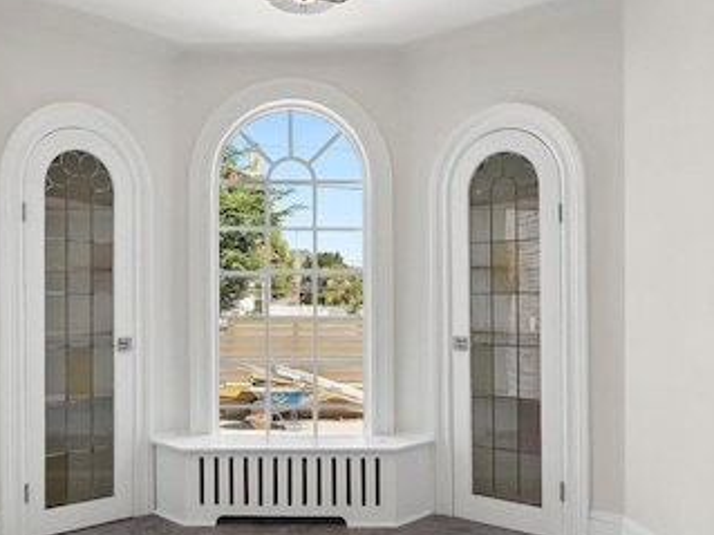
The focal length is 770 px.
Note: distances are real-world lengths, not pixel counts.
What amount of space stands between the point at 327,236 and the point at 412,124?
75cm

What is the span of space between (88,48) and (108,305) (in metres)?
1.28

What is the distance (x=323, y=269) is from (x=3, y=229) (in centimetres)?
164

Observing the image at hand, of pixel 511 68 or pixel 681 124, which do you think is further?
pixel 511 68

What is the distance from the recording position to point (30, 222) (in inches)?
138

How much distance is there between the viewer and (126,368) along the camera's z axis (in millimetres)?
3841

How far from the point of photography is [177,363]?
4058mm

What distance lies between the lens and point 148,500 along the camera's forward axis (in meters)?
3.89

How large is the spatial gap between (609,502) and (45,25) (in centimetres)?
341

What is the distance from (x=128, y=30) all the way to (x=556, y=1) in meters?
2.05

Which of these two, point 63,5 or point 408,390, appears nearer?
point 63,5

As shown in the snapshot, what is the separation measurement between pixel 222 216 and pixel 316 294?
26.3 inches

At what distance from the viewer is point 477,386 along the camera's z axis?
398cm

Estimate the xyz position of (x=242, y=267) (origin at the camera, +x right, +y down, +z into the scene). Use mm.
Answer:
(-628, 1, 4168)

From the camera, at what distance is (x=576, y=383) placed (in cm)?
362

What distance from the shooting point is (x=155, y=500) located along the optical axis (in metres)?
3.90

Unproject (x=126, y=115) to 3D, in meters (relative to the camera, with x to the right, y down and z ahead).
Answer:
(-1.19, -0.78, 3.88)

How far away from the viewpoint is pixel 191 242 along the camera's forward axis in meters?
4.06

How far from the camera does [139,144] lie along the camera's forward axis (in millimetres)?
3921

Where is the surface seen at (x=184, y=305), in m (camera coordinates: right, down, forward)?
(-0.93, 0.20, 4.07)

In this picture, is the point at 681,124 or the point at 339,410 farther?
the point at 339,410
